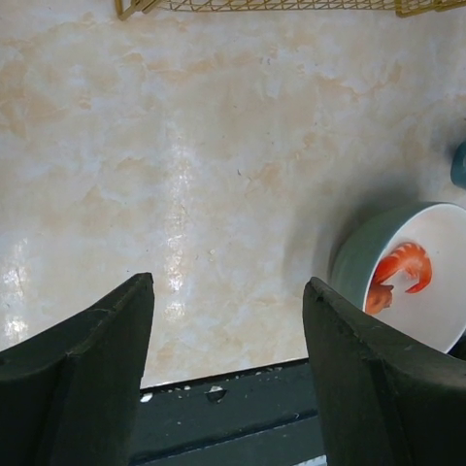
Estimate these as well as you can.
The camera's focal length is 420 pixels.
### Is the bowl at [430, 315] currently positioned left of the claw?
no

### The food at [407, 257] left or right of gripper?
right

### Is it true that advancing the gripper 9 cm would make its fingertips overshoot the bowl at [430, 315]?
no

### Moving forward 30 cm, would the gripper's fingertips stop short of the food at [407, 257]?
no

